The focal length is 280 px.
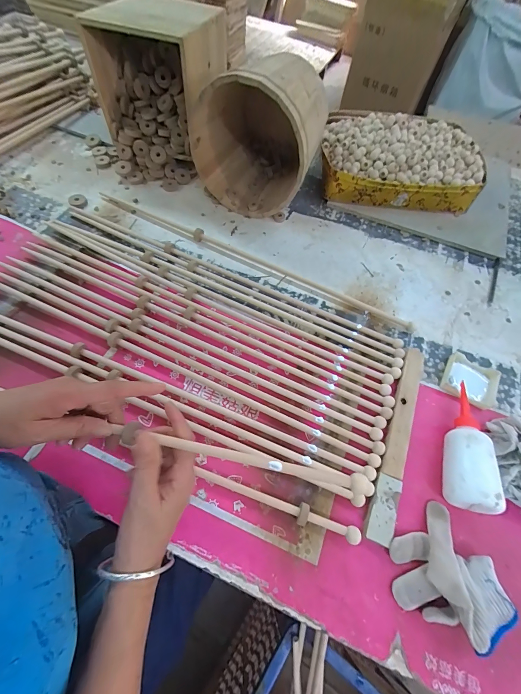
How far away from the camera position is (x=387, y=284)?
558mm

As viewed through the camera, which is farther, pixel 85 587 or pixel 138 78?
pixel 138 78

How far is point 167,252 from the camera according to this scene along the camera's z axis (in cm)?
54.7

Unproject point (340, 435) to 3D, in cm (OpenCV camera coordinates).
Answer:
(11.8, 13.0, 41.4)

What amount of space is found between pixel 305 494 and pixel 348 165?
0.647 meters

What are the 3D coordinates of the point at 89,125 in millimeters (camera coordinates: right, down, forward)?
(-441, -571, 724)

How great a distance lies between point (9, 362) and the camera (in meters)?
0.434

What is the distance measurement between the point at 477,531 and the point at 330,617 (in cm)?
21.9

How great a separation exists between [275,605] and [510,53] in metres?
2.277

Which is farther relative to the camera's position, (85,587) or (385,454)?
(385,454)

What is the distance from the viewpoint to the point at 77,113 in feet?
2.407

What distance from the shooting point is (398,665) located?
305 mm

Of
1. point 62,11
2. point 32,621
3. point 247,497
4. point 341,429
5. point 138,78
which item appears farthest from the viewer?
point 62,11

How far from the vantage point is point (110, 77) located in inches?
24.62

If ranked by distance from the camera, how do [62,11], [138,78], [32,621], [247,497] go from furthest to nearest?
[62,11], [138,78], [247,497], [32,621]

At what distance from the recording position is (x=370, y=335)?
1.602 feet

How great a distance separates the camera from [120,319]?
1.533ft

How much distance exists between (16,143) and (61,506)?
2.713ft

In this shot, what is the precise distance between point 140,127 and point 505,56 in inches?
71.92

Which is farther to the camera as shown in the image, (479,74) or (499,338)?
(479,74)

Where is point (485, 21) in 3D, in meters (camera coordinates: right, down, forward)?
(1.021, -1.478, 1.277)

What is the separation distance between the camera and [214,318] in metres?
0.488
